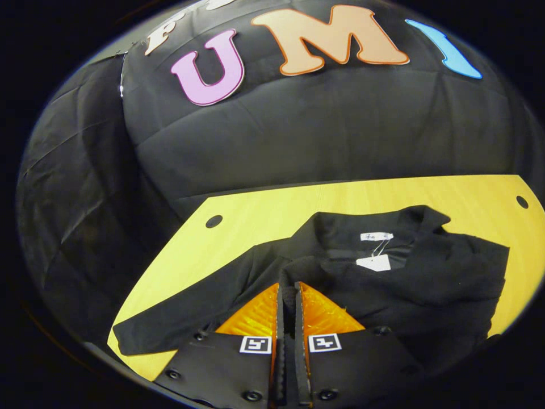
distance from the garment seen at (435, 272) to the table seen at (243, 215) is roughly 0.386 m
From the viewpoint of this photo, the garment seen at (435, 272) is 0.150 m away.
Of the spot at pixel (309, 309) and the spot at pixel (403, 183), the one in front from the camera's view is the spot at pixel (309, 309).
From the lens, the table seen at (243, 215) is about 0.421 m away.
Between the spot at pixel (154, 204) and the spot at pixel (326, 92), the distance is 0.965 m.
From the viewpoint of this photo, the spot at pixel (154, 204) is 0.872 m away.
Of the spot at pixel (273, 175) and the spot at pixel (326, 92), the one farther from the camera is the spot at pixel (273, 175).
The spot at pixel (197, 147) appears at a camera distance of 0.582 m.
